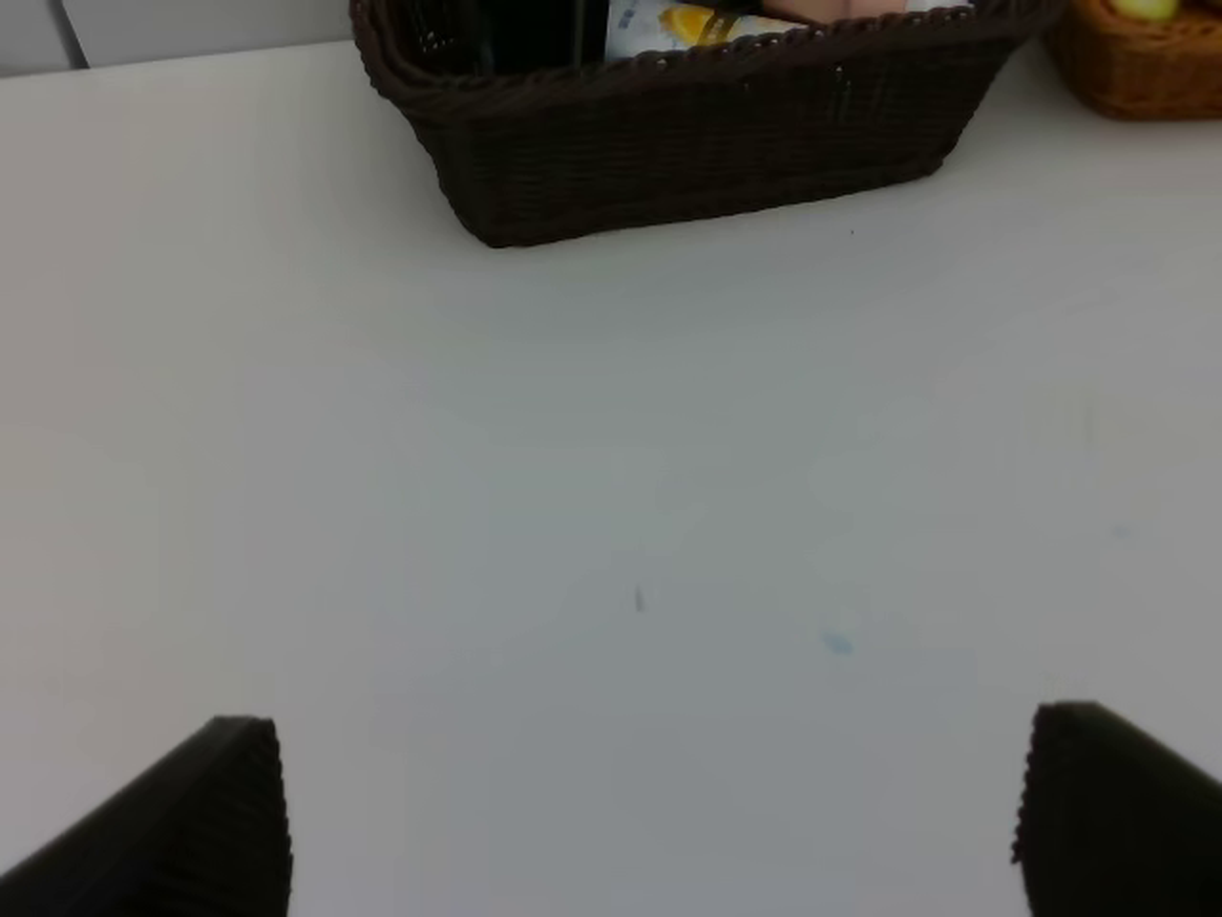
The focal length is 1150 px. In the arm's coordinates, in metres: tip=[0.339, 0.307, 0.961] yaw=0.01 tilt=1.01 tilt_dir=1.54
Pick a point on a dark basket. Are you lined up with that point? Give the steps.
Dark basket: pixel (707, 134)
Where the gripper would land, going straight down: below the image
Gap right in the image ~ 0.052 m
Gap up in the image ~ 0.357 m
Image right, in the arm's axes = (cos(yaw), sin(yaw)) = (cos(0.01), sin(0.01)) = (1.000, 0.010)
Image up, in the arm's axes = (-sin(yaw), cos(yaw)) = (-0.010, 1.000)
Move = gap right * image right + gap up * image up = 0.052 * (1.000, 0.010) + 0.357 * (-0.010, 1.000) = (0.048, 0.358) m
New position = tip + move = (0.339, 0.307) + (0.048, 0.358) = (0.387, 0.665) m
Distance to move = sqrt(0.048**2 + 0.358**2) = 0.361 m
Lined up (within 0.02 m)? 0.361 >= 0.02, so no
